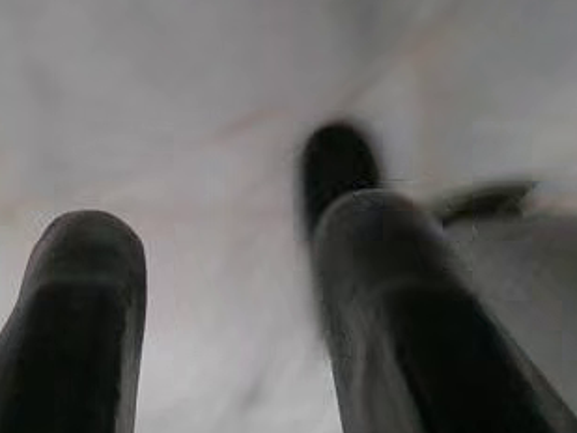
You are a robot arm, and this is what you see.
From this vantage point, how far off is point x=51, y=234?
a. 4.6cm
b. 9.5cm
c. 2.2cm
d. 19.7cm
b. 9.5cm
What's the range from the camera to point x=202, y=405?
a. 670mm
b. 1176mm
a. 670mm
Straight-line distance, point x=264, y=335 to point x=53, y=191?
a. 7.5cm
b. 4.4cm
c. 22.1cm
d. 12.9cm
c. 22.1cm
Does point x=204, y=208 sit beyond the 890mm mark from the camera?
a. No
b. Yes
a. No
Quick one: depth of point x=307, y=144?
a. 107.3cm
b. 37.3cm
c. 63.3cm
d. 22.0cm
c. 63.3cm
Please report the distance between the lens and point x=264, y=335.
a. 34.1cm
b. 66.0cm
b. 66.0cm
